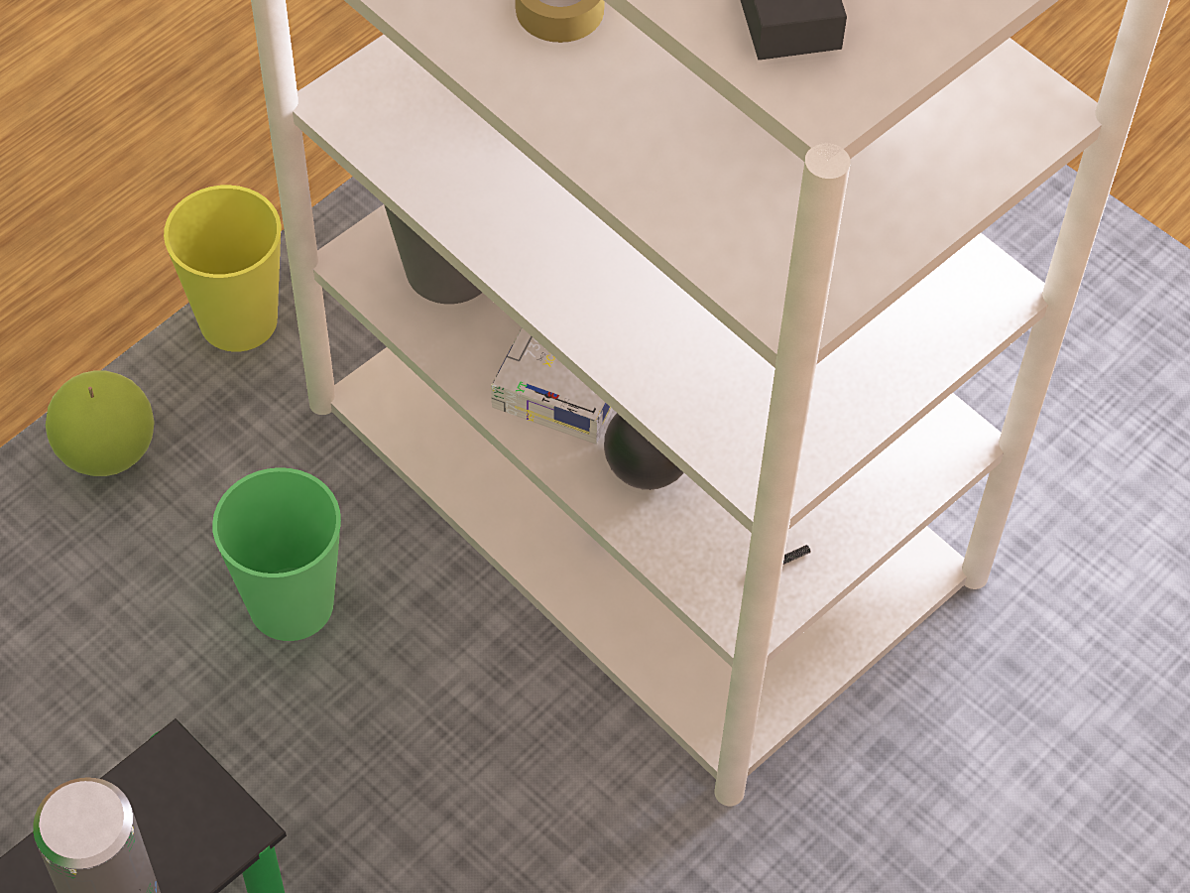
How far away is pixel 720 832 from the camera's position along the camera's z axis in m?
1.608

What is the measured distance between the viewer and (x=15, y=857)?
143.1 cm

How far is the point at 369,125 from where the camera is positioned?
1.493m

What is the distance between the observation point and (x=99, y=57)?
275.5cm

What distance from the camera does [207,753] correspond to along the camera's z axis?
1.470 m

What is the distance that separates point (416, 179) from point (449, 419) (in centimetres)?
32.7

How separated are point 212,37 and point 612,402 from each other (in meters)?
1.517

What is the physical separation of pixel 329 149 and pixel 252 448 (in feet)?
1.118

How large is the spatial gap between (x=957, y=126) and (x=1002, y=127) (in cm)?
2.4

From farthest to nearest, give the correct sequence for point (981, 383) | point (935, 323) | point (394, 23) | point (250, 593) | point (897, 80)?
point (981, 383)
point (250, 593)
point (935, 323)
point (394, 23)
point (897, 80)

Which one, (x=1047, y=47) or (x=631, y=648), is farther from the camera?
(x=1047, y=47)

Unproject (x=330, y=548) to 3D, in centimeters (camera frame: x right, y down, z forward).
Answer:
(-17.3, 6.7, 159.1)

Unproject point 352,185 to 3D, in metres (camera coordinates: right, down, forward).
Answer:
(-0.189, -0.204, 1.896)

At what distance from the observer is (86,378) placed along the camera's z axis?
5.623 feet

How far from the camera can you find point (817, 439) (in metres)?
1.376

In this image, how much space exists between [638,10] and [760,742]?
0.659 m

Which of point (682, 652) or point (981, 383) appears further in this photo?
point (981, 383)

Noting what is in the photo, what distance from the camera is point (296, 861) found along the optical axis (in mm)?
1591

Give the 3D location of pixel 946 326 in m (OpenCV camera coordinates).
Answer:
(0.205, -0.070, 1.419)

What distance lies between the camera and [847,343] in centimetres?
141.1

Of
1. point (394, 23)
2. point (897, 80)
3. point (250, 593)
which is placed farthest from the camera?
point (250, 593)

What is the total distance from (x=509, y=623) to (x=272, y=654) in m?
0.165
